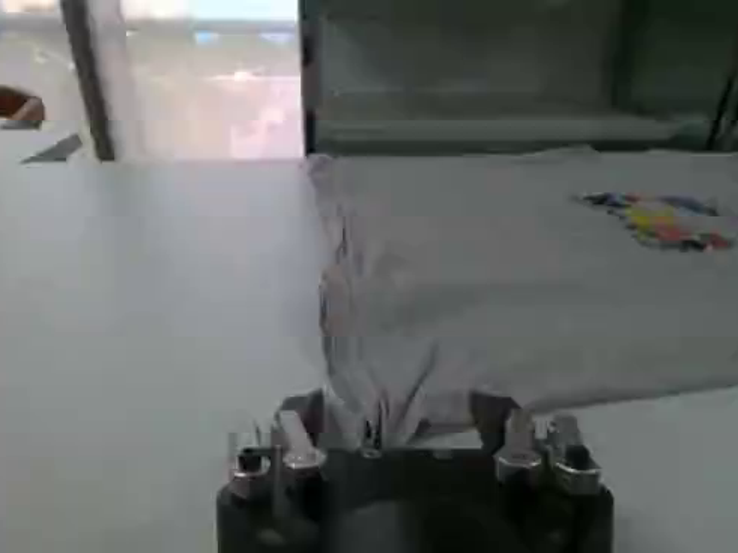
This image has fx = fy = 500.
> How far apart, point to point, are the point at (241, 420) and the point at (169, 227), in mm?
250
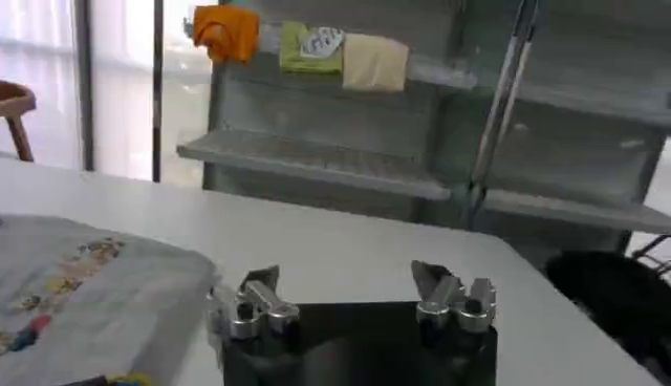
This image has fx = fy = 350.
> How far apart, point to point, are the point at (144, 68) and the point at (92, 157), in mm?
542
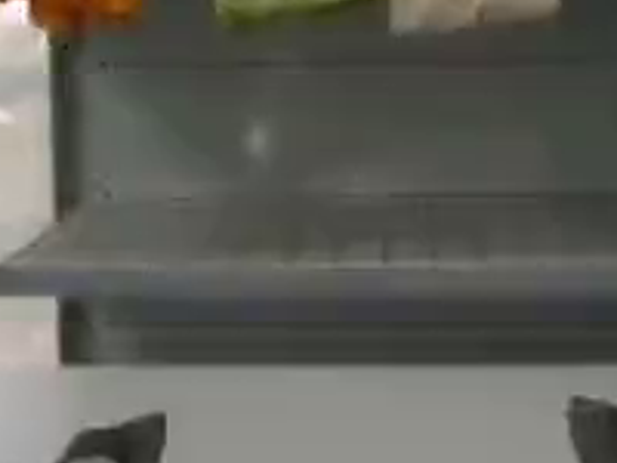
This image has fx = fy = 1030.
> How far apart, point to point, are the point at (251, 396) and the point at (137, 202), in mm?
995
